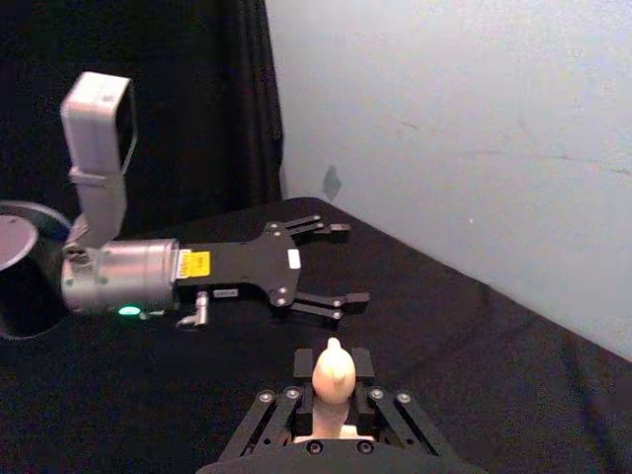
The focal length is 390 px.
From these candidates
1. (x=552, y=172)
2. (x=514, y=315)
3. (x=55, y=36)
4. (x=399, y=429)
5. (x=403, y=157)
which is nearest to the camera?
(x=399, y=429)

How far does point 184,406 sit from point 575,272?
40.9 centimetres

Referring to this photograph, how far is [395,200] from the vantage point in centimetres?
62.1

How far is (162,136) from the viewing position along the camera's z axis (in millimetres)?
825

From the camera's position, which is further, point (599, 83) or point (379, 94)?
point (379, 94)

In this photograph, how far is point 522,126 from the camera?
408mm

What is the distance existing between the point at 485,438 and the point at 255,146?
74.3cm

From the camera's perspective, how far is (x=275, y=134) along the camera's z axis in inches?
35.16

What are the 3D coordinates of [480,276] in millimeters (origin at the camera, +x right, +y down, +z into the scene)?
(218, 52, 509)

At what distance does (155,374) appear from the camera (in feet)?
1.28

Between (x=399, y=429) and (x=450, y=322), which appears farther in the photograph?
(x=450, y=322)

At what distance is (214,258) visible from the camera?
308mm

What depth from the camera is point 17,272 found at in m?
0.25

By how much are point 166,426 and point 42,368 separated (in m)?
0.17

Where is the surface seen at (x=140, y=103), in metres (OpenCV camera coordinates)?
(-0.352, -0.272, 0.783)

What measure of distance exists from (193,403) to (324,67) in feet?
1.90

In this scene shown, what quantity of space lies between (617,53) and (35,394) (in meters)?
0.61

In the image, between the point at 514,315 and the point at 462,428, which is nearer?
the point at 462,428

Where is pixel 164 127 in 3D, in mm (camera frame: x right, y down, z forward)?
(-317, -232, 821)

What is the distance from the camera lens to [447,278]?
1.682 ft

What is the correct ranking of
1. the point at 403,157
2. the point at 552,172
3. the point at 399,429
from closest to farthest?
1. the point at 399,429
2. the point at 552,172
3. the point at 403,157

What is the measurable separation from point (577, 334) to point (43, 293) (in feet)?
1.60

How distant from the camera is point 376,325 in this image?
0.44 metres
